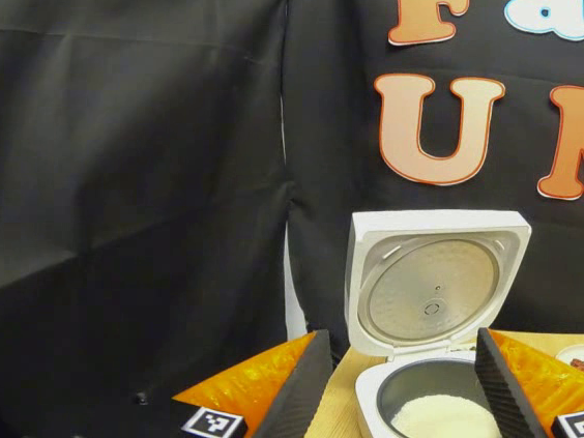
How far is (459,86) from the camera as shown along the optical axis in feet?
2.113

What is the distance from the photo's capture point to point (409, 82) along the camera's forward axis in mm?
713

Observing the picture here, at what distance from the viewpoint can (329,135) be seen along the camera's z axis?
2.905 feet

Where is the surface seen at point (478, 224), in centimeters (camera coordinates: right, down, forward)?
(20.8, 0.9, 32.9)

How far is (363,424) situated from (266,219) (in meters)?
0.663

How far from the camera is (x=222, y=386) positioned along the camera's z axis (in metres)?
0.110

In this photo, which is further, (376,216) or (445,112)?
(445,112)

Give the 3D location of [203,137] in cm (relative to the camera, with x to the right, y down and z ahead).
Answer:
(-20.6, -19.6, 70.2)

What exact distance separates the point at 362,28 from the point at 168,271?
0.821 metres

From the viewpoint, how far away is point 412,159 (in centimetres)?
77.2

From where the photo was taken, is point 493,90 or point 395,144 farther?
point 395,144

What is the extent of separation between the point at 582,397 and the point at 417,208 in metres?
0.791

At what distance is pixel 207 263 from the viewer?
75.3 centimetres

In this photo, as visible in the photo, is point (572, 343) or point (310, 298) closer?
point (572, 343)

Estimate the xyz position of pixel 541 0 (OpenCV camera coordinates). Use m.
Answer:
(0.542, -0.620, 0.460)

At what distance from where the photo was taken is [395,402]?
0.403 metres

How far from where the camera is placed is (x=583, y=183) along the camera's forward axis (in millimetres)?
534

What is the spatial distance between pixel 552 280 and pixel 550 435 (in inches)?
32.69

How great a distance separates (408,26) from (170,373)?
1.097 meters

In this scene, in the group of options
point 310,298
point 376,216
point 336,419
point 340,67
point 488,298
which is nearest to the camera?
point 376,216

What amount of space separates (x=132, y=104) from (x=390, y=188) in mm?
662

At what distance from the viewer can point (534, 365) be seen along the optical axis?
0.089 m

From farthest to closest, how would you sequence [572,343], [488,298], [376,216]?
[572,343] → [488,298] → [376,216]
